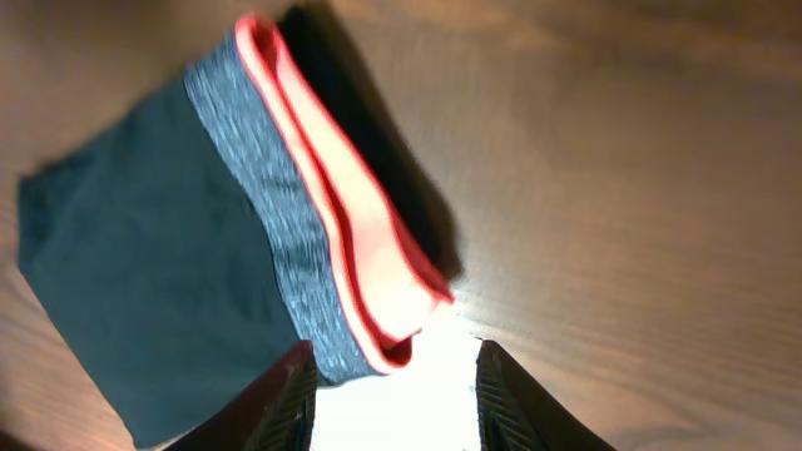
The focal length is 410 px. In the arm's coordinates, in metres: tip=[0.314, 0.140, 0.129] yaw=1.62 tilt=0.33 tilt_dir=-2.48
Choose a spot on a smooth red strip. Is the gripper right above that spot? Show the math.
Smooth red strip: pixel (391, 283)
Going straight down, the gripper lands at: (446, 246)
Offset right in the image ≈ -0.023 m
Offset up in the image ≈ -0.011 m
Image right, in the arm's axes = (cos(yaw), sin(yaw)) = (cos(1.62), sin(1.62)) = (-0.049, 0.999)
Image up, in the arm's axes = (-sin(yaw), cos(yaw)) = (-0.999, -0.049)
Move = offset right × image right + offset up × image up = -0.023 × (-0.049, 0.999) + (-0.011) × (-0.999, -0.049) = (0.012, -0.022) m
Goal = tip + move = (0.314, 0.140) + (0.012, -0.022) = (0.326, 0.118) m
Length of the move = √(0.012² + (-0.022)²) = 0.025 m
Lined up (within 0.02 m)? 0.025 ≥ 0.02, so no
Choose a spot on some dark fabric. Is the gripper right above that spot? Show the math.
Dark fabric: pixel (145, 258)
Going straight down, the gripper lands at: (446, 246)
Offset right in the image ≈ -0.181 m
Offset up in the image ≈ -0.012 m
Image right, in the arm's axes = (cos(yaw), sin(yaw)) = (cos(1.62), sin(1.62)) = (-0.049, 0.999)
Image up, in the arm's axes = (-sin(yaw), cos(yaw)) = (-0.999, -0.049)
Move = offset right × image right + offset up × image up = -0.181 × (-0.049, 0.999) + (-0.012) × (-0.999, -0.049) = (0.021, -0.180) m
Goal = tip + move = (0.314, 0.140) + (0.021, -0.180) = (0.335, -0.040) m
Length of the move = √(0.021² + (-0.180)²) = 0.181 m
Lined up (within 0.02 m)? 0.181 ≥ 0.02, so no
